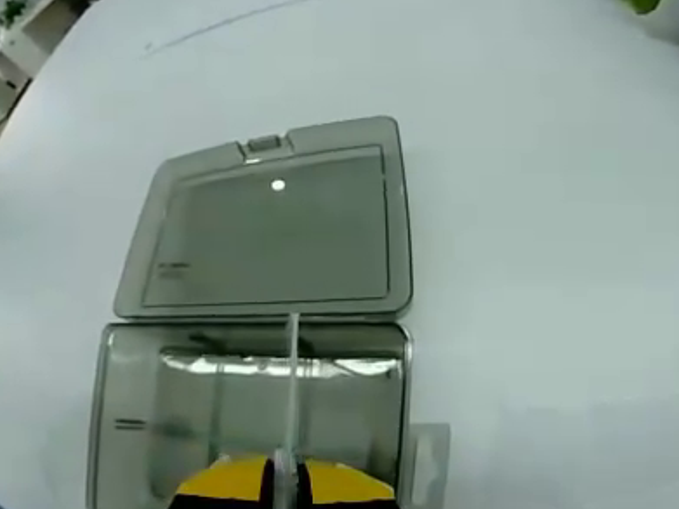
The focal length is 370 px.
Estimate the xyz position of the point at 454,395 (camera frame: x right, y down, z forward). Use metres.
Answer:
(0.057, 0.065, 0.162)

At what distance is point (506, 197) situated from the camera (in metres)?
0.197

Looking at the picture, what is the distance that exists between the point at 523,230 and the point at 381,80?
0.497 ft

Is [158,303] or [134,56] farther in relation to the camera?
[134,56]

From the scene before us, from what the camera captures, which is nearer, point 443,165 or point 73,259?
point 443,165

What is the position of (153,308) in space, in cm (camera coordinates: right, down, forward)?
(-10.4, 2.9, 18.6)

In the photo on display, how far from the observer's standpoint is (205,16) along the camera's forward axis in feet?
1.290

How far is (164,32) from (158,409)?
49.2cm

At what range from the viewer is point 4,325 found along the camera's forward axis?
0.265 meters

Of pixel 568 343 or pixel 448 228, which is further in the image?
pixel 448 228

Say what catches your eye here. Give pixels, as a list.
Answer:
- clear divider [292, 379]

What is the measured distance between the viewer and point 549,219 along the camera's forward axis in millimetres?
185

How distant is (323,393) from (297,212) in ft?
0.317

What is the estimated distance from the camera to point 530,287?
0.174 meters

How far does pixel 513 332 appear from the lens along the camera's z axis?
0.548ft

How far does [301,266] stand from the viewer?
182 mm

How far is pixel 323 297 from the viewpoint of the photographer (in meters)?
0.170

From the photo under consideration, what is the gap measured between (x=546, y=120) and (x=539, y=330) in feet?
0.469
